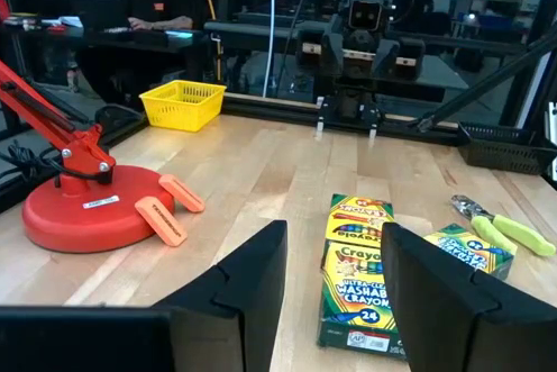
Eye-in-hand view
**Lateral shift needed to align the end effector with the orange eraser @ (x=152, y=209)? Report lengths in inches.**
Left 6.2 inches.

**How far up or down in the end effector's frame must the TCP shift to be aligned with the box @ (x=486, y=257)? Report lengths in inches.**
Down 5.8 inches.

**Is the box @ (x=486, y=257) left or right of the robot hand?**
Right.

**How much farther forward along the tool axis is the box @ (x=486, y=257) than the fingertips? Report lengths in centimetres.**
About 21.6 centimetres.

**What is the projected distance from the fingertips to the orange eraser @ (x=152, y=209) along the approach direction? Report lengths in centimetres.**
About 23.4 centimetres.

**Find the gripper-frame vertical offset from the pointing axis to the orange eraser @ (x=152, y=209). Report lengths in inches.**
Down 4.1 inches.

